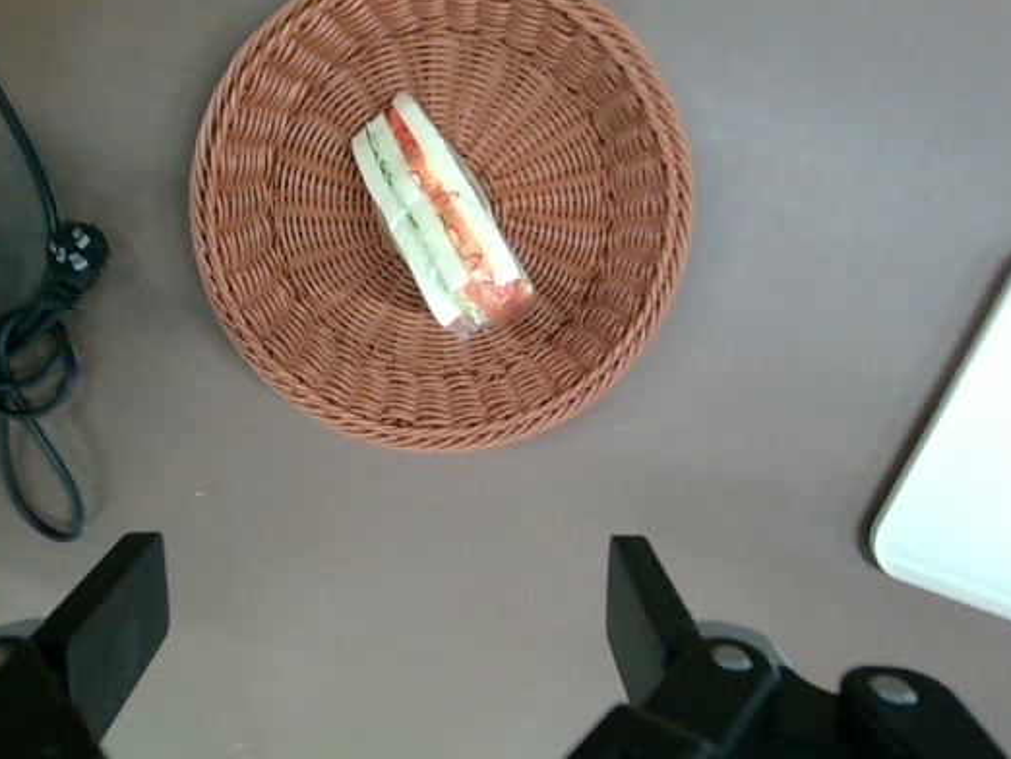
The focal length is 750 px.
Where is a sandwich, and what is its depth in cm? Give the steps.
Pixel: (440, 219)
Edge pixels: (391, 239), (477, 191)
Apparent span = sqrt((477 - 391)^2 + (239 - 191)^2) = 98 px
Real span: about 5.3 cm
Depth = focal length * real span / apparent span = 750 * 5.3 / 98 = 40.6 cm
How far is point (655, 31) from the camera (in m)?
0.475
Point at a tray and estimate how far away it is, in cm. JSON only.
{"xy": [988, 488], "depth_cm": 54.5}
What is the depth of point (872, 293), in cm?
51.6
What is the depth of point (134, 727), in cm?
57.2
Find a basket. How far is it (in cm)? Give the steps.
Pixel: (289, 219)
Edge pixels: (190, 201), (692, 201)
Apparent span = 692 - 190 = 502 px
Real span: about 29.3 cm
Depth = focal length * real span / apparent span = 750 * 29.3 / 502 = 43.8 cm
